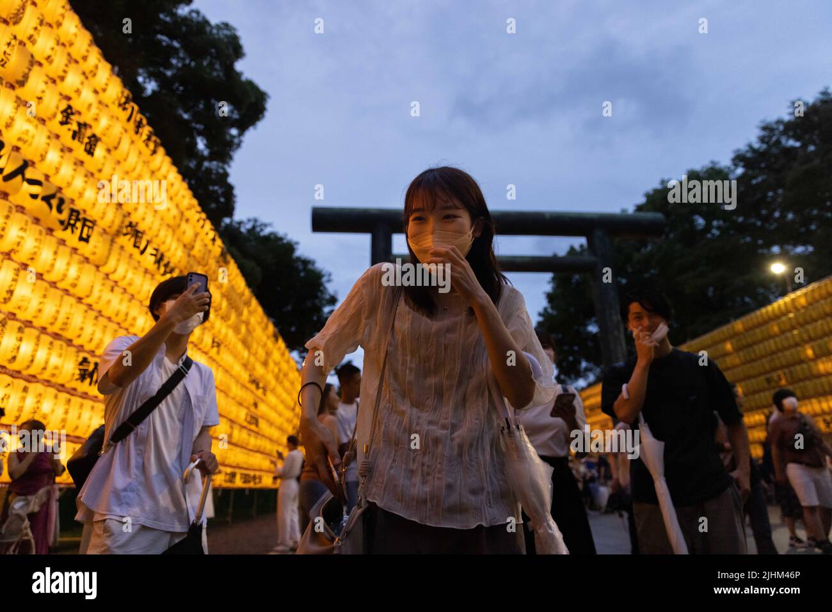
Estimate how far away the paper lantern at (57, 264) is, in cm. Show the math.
Edge pixels: (68, 247), (51, 282)
Actual size ≈ 33.2 cm
Size in pixels = √((68 - 51)² + (282 - 247)²) = 39 px
Focal length ≈ 650 px
Depth = focal length × actual size / size in pixels = 650 × 33.2 / 39 = 553.3 cm
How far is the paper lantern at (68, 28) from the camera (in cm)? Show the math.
Edge pixels: (66, 4), (69, 46)
Actual size ≈ 38.7 cm
Size in pixels = √((69 - 66)² + (46 - 4)²) = 42 px
Depth = focal length × actual size / size in pixels = 650 × 38.7 / 42 = 598.9 cm
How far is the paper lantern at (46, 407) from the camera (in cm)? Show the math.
Edge pixels: (49, 387), (49, 429)
Actual size ≈ 35.8 cm
Size in pixels = 429 - 387 = 42 px
Depth = focal length × actual size / size in pixels = 650 × 35.8 / 42 = 554.0 cm
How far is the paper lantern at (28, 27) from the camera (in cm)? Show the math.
Edge pixels: (37, 8), (19, 39)
Actual size ≈ 28.8 cm
Size in pixels = √((37 - 19)² + (39 - 8)²) = 36 px
Depth = focal length × actual size / size in pixels = 650 × 28.8 / 36 = 520.0 cm
